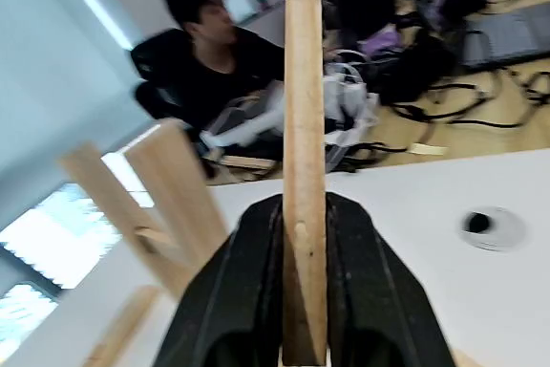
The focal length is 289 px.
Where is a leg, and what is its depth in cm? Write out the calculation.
Pixel: (304, 126)
Edge pixels: (284, 151), (324, 151)
Size in the image = 324 - 284 = 40 px
True size ≈ 1.3 cm
Distance = focal length * true size / size in the image = 289 * 1.3 / 40 = 9.4 cm
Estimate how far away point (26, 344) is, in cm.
40.8
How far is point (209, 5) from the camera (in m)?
0.90
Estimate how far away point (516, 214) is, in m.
0.28
